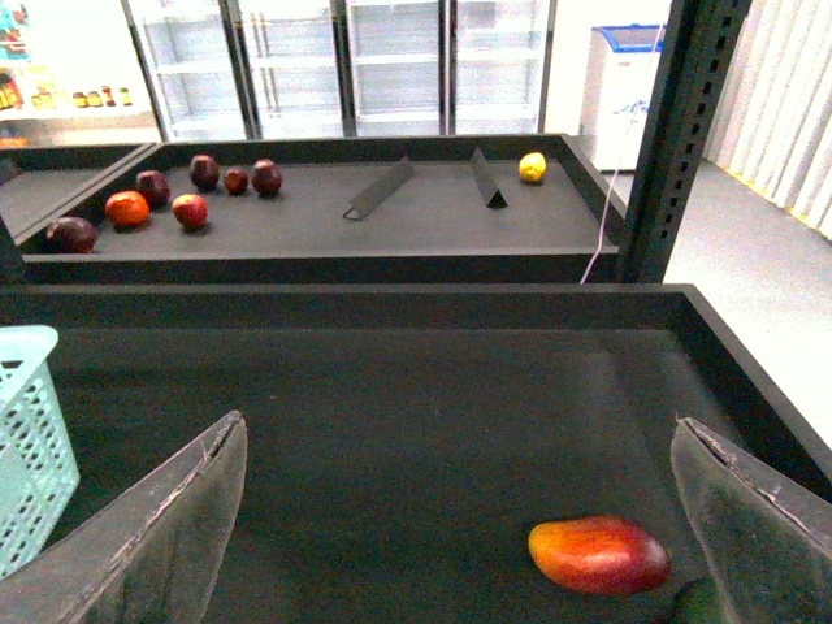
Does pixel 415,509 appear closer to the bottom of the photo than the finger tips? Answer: Yes.
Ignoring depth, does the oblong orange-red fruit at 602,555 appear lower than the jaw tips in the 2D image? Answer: Yes.
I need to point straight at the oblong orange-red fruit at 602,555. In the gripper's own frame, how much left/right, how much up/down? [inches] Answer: In the gripper's own frame, pointing the fingers straight at the oblong orange-red fruit at 602,555 calls for a shift of 6.2 in right and 13.4 in down.
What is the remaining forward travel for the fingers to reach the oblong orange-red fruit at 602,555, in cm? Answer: 21.4 cm from the fingertips.
